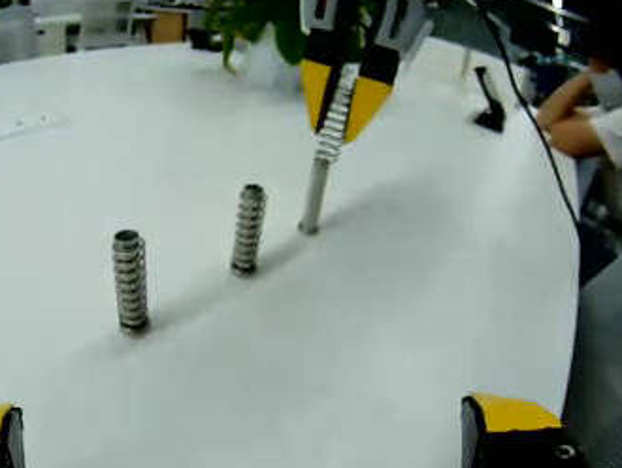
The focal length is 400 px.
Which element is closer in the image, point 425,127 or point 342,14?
point 342,14

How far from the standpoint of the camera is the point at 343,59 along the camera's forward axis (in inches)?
9.85

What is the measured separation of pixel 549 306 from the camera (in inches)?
11.24

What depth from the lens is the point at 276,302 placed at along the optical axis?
0.235 metres

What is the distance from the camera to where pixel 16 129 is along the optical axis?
38.2 centimetres

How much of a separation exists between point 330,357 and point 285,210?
154 mm

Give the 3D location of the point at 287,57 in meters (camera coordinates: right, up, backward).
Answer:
(-0.031, 0.293, -0.622)

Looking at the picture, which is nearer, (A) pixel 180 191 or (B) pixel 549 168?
(A) pixel 180 191

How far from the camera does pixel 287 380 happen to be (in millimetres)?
189

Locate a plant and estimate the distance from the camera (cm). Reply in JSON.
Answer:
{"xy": [247, 2], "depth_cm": 61.4}

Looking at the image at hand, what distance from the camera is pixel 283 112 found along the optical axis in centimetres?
58.2

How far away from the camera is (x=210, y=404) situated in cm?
16.7

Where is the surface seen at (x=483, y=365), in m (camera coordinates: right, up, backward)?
(0.108, -0.079, -0.220)

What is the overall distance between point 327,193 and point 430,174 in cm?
16.9

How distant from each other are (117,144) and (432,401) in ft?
1.246

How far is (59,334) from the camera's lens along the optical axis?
17.4 centimetres

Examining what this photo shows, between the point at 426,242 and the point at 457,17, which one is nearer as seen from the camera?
the point at 426,242

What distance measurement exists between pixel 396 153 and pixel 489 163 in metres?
0.177
